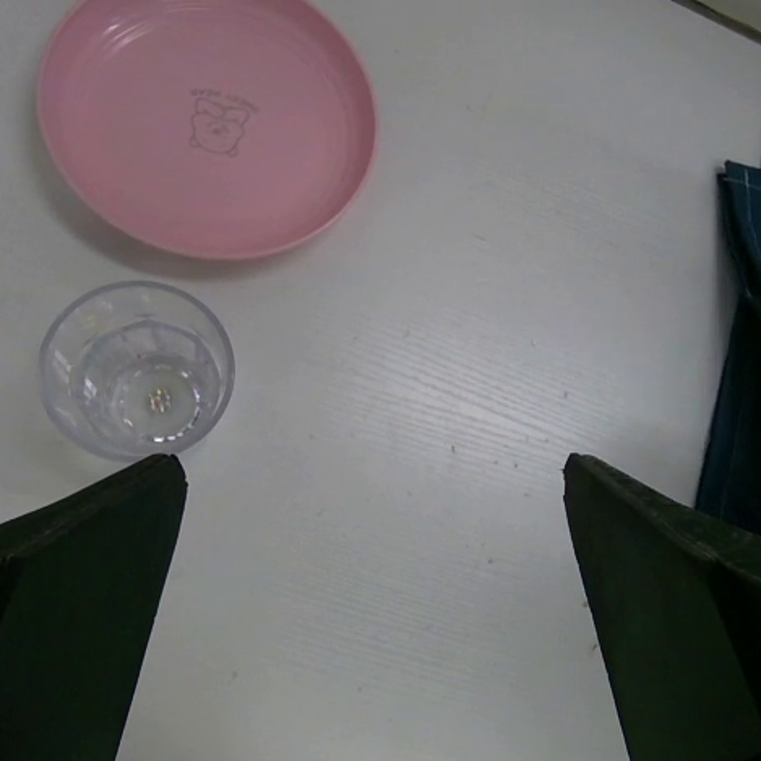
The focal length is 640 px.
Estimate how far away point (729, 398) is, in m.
0.458
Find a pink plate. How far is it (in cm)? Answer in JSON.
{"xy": [210, 122], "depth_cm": 40.3}
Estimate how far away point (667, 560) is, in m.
0.096
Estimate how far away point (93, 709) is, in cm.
10.5
